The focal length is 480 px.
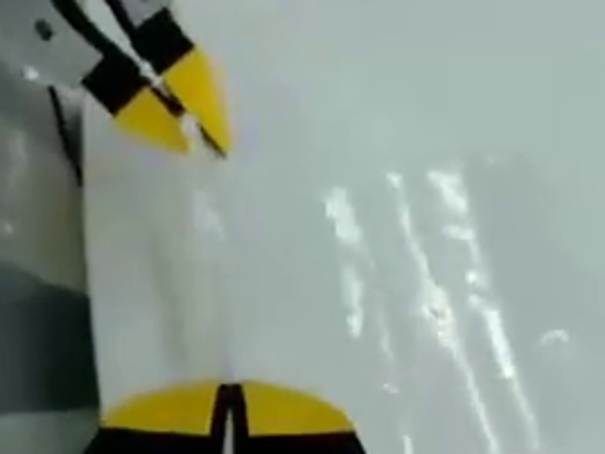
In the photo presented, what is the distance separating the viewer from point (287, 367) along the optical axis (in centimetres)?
22.3

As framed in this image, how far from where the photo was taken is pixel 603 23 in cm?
33.6

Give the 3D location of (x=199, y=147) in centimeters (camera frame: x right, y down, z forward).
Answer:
(-6.8, -5.2, 31.1)

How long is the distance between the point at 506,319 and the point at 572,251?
57 mm

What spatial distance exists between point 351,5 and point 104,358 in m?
0.34

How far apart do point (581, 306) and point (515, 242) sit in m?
0.05

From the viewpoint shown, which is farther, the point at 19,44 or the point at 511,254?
the point at 511,254

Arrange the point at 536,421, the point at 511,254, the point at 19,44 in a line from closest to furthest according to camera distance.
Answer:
the point at 19,44 < the point at 536,421 < the point at 511,254

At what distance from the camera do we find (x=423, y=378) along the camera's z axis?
0.21 metres

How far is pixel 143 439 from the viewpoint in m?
0.08

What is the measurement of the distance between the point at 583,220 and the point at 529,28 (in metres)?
0.19

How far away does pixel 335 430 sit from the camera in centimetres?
9.0

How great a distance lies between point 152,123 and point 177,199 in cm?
9.7

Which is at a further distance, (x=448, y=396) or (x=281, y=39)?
(x=281, y=39)

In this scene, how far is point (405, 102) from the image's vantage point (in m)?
0.31

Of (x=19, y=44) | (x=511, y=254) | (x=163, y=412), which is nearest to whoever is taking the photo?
(x=163, y=412)

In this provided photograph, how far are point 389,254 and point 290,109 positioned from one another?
0.13 meters

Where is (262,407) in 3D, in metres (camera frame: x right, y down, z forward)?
(-0.008, 0.041, 0.102)

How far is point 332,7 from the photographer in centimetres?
39.0

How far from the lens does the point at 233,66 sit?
1.174 feet

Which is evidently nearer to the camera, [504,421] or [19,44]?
[19,44]

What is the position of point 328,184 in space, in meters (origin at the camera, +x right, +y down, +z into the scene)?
(0.015, -0.025, 0.281)

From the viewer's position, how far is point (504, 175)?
0.879 feet
